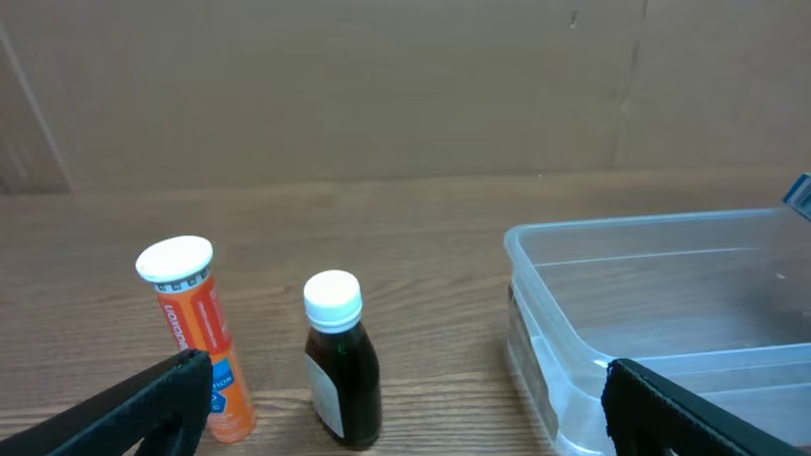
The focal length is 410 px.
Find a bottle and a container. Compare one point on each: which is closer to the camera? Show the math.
Bottle: pixel (342, 359), depth: about 22.0 cm
Container: pixel (674, 291), depth: about 33.8 cm
Comparison: 22.0 < 33.8
Answer: bottle
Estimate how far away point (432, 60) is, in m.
0.545
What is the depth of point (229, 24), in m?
0.502
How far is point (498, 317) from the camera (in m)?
0.356
